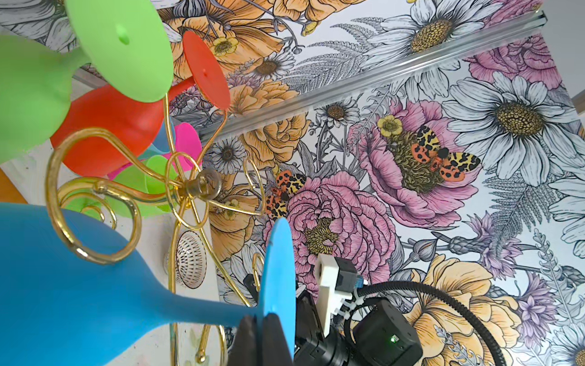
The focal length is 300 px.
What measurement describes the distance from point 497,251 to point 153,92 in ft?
2.76

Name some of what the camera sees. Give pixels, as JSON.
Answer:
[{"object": "blue wine glass", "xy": [0, 298]}]

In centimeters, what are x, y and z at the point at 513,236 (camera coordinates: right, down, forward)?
(50.1, 11.1, 77.4)

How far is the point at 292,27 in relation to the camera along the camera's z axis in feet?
1.99

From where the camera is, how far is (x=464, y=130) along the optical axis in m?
0.82

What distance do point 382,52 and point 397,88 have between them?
118mm

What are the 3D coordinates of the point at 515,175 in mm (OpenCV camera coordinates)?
(520, -22, 784)

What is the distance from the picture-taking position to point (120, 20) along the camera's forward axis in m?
0.15

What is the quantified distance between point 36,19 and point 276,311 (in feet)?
1.91

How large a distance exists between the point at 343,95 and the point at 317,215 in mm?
332

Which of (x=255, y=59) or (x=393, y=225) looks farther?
(x=393, y=225)

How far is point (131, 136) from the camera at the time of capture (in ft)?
0.95

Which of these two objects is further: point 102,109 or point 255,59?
point 255,59

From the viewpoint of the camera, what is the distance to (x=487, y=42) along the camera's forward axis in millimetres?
813

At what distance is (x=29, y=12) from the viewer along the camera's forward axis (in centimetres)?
41.0

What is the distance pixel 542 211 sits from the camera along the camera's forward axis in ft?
2.51

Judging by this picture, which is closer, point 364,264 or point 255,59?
point 255,59

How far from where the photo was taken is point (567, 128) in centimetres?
76.9
